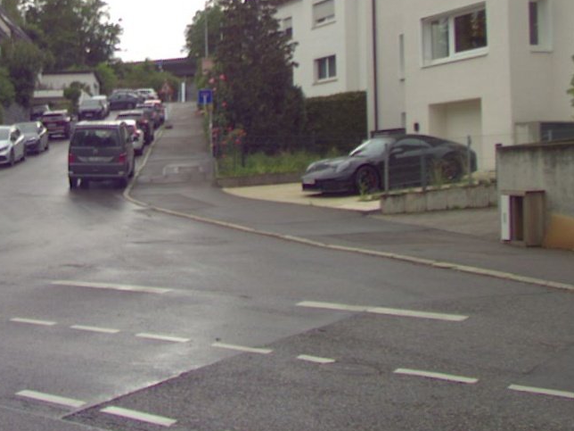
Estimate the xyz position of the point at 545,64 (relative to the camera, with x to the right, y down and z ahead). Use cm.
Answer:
(698, -420, 2763)

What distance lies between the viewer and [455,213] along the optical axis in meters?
19.0

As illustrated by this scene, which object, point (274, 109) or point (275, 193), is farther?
point (274, 109)

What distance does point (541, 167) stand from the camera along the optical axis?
14.8m

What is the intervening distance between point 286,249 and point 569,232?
13.1 ft

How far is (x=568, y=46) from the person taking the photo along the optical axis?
27.4 meters

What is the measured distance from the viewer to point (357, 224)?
57.2 ft

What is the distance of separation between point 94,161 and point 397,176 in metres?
11.0

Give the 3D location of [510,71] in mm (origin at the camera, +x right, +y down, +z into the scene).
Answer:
(5971, -3948, 27086)

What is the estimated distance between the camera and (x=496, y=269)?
37.0 feet

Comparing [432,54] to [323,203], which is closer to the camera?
[323,203]

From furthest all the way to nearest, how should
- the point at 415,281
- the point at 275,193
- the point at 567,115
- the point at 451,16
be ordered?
the point at 451,16
the point at 567,115
the point at 275,193
the point at 415,281

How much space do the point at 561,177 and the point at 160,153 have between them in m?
26.6

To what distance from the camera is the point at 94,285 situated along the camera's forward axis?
1008 centimetres

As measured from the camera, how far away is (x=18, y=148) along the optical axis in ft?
116

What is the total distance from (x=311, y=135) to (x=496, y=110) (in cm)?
907

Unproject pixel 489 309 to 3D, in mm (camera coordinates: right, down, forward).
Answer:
(1731, 802, 8858)

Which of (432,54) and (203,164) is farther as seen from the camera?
(203,164)

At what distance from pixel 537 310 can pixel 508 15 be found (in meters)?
19.7

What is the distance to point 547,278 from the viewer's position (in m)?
10.7

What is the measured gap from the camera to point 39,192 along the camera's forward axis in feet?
86.9

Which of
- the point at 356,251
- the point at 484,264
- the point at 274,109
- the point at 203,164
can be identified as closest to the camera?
the point at 484,264

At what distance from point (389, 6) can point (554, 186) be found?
2035cm
